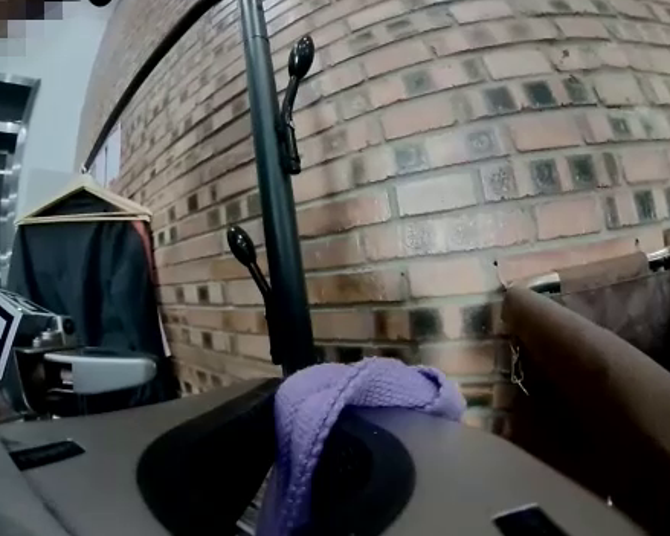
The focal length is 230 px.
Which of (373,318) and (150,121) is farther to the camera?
(150,121)

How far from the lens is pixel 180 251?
0.549 metres

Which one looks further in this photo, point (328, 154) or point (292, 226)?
point (328, 154)

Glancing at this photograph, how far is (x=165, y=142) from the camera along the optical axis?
0.555 m

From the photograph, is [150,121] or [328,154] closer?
[328,154]

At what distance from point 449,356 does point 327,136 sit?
40.9cm

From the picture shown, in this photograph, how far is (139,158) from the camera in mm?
629

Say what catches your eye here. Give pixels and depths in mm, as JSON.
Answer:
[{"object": "hook", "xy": [295, 67], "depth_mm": 141}]

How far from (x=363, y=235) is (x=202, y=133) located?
1.668 ft

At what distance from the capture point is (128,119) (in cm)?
66.9

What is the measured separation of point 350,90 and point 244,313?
1.610ft

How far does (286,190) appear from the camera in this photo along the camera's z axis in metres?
0.153

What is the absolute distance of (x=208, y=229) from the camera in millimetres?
499

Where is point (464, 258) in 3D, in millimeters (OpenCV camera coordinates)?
(186, -12, 320)

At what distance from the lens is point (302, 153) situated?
39.3 cm

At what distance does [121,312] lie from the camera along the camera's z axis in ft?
1.598

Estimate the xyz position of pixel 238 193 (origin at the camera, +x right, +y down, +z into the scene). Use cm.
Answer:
(-20.5, -16.4, 45.5)

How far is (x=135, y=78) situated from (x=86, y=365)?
54.1 cm
